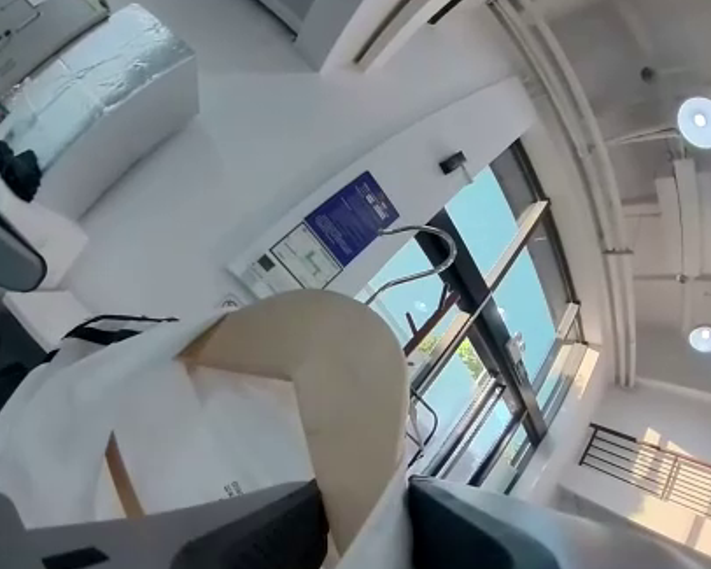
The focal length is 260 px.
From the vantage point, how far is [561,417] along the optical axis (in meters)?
3.098

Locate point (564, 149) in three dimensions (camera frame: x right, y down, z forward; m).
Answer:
(2.252, -1.621, 2.400)

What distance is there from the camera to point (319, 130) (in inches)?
50.12

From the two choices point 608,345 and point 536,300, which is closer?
point 536,300

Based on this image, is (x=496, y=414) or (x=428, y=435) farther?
(x=496, y=414)

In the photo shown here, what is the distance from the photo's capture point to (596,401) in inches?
136.07

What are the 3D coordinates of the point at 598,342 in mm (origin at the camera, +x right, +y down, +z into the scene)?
(4248, 810, 3520)

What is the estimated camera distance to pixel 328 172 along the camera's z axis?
1.288m

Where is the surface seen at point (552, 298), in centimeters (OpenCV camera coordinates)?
(281.6, 9.1, 326.1)

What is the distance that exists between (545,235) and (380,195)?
288.8cm

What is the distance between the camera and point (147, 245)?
948 mm

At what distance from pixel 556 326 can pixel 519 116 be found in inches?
114.83

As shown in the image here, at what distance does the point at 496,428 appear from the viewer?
8.531ft

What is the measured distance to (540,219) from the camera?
269.0 cm

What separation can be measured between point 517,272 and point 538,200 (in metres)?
1.042

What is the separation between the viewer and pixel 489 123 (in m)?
1.852

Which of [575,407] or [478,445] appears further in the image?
[575,407]

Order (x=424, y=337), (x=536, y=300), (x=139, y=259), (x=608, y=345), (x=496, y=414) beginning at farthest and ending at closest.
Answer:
(x=608, y=345)
(x=536, y=300)
(x=496, y=414)
(x=139, y=259)
(x=424, y=337)

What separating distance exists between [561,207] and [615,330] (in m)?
2.428

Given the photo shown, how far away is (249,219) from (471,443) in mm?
2861

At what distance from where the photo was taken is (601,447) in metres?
2.934

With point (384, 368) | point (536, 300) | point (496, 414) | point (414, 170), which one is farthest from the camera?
point (536, 300)

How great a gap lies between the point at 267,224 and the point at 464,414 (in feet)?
7.854
